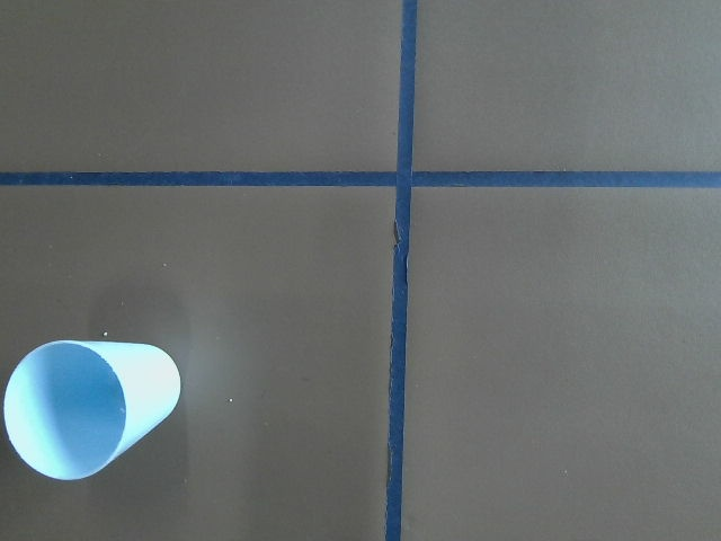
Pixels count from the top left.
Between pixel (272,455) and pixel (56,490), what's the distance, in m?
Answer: 0.165 meters
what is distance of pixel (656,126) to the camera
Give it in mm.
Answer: 335 millimeters
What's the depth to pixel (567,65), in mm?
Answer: 343 millimeters
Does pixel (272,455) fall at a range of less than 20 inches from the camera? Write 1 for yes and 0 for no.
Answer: 1
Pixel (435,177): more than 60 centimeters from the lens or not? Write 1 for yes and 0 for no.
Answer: 0
